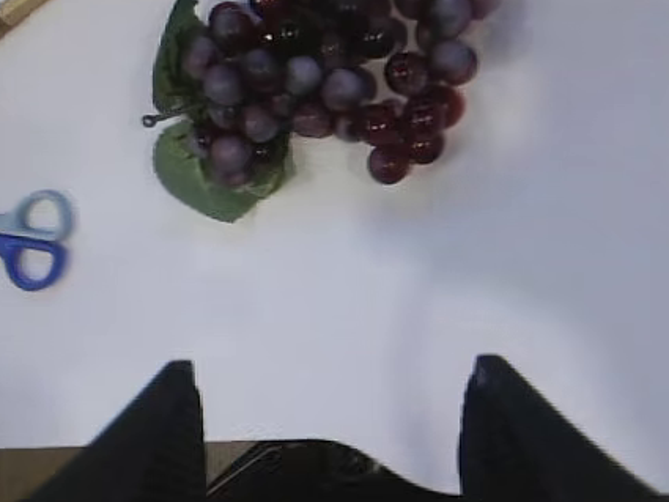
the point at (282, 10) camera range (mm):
330
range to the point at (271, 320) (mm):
370
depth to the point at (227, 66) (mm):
328
